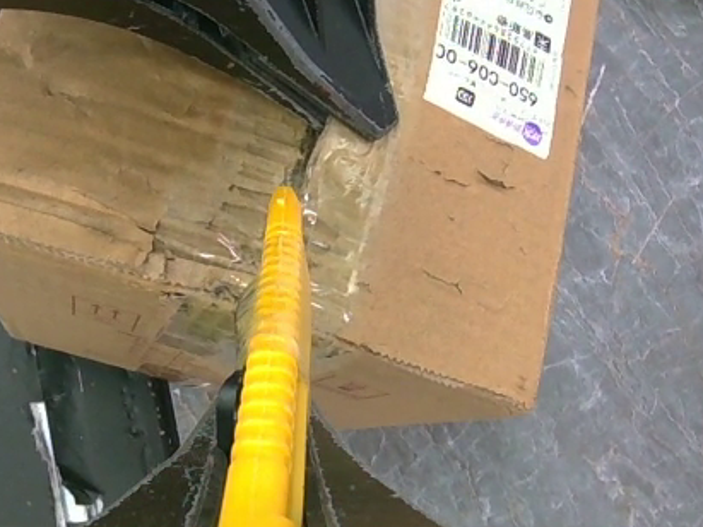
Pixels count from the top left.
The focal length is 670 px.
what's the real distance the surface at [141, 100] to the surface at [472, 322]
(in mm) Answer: 118 millimetres
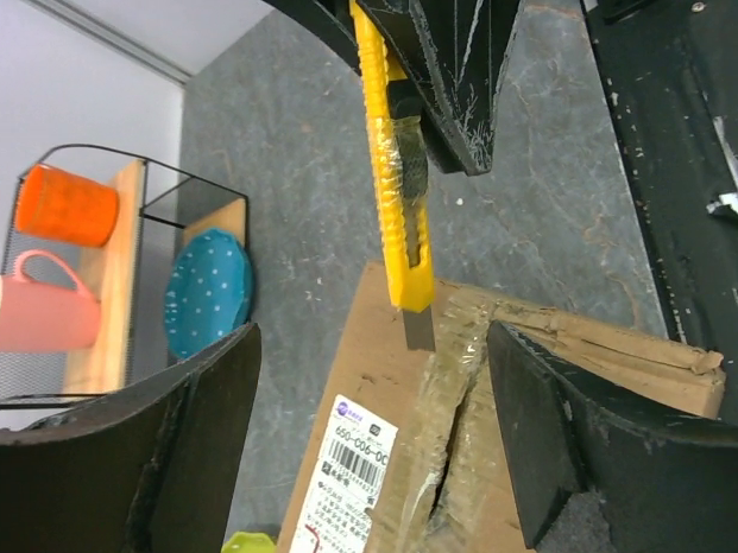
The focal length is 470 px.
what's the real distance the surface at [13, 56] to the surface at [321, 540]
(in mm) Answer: 864 millimetres
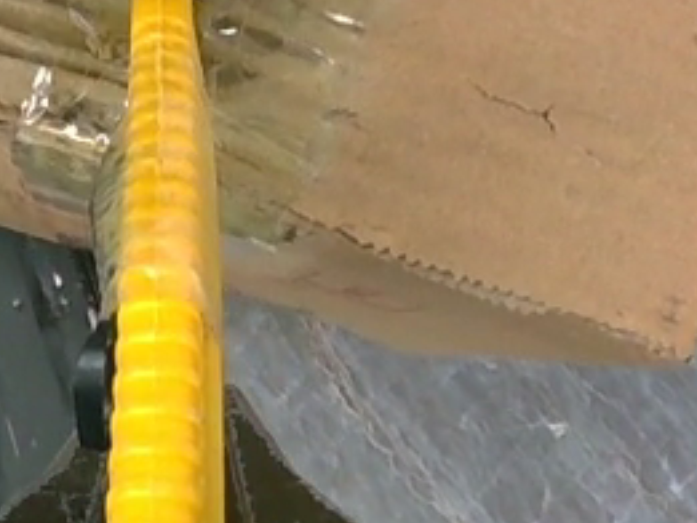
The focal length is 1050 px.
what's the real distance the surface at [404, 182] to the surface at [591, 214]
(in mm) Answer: 29 millimetres
